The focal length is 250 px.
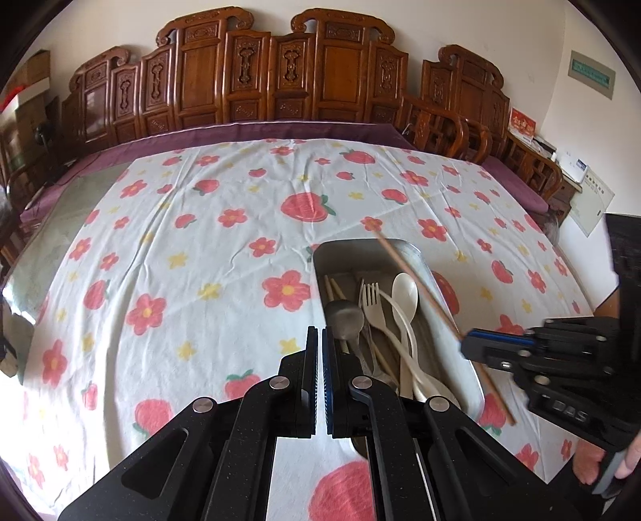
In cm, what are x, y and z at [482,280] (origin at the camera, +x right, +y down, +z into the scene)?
(24.6, 1.2, 31.5)

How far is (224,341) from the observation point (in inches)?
8.93

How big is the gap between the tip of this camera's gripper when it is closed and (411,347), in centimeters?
13.1

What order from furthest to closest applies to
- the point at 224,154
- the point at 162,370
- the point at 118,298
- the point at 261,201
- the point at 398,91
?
the point at 398,91 > the point at 224,154 > the point at 261,201 > the point at 118,298 > the point at 162,370

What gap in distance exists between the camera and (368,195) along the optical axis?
1.363 feet

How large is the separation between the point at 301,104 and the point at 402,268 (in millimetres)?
1095

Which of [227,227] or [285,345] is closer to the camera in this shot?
[285,345]

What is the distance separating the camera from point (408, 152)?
1.960 ft

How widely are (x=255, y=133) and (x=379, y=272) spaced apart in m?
0.869

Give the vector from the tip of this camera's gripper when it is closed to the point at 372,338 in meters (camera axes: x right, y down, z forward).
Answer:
(0.054, 0.032, 0.112)

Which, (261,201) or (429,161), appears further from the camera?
(429,161)

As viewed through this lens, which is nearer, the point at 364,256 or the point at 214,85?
the point at 364,256

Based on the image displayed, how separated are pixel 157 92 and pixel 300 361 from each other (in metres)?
1.442

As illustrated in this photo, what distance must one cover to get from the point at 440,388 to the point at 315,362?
16.1 centimetres

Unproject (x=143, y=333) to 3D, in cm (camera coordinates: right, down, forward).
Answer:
(-19.5, 6.7, 21.5)

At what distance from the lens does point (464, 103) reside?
1.008 meters

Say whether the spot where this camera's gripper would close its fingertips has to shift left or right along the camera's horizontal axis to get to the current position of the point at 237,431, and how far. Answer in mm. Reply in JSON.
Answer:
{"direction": "left", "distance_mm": 22}

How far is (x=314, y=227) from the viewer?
34.5 centimetres

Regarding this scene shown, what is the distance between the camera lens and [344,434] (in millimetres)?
65

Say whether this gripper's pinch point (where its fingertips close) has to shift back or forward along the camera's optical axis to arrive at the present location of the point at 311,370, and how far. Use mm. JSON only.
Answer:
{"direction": "back", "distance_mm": 42}

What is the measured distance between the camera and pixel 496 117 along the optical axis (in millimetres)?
1041

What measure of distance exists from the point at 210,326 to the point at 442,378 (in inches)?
9.67

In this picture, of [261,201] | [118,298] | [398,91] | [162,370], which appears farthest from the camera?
[398,91]

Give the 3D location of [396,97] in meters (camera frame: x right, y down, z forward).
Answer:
(0.394, -0.911, 1.000)

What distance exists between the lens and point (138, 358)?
0.196 m

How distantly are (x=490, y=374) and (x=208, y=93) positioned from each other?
140.5 centimetres

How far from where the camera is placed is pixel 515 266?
1.138ft
